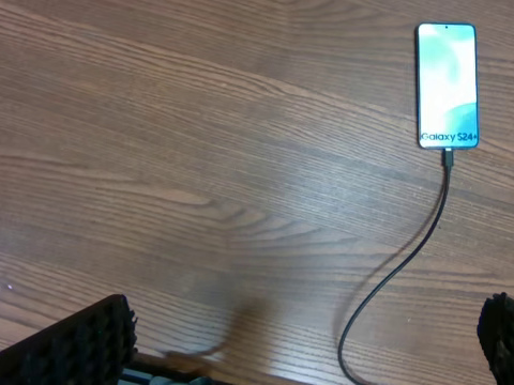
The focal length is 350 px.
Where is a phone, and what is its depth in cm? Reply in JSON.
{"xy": [446, 39], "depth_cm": 42.9}
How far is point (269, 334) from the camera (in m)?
0.411
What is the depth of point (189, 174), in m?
0.414
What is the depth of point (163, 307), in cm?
40.6
